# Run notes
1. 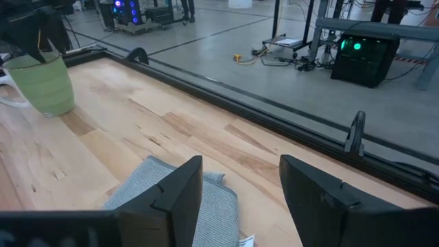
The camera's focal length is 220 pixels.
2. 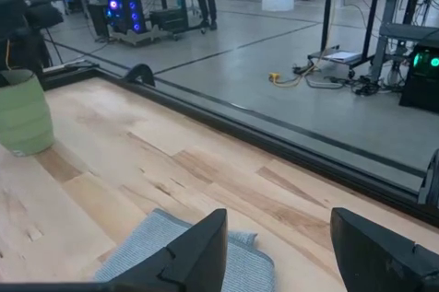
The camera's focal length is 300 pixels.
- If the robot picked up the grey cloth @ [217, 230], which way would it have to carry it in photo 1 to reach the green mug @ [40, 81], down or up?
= up
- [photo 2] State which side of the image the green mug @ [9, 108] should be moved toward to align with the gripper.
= right
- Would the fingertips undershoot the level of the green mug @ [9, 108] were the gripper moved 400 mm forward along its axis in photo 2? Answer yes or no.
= No.
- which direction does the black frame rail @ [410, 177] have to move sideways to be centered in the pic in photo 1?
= left
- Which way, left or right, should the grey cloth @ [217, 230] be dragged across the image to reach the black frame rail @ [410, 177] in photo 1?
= right
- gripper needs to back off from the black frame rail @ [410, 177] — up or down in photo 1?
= up
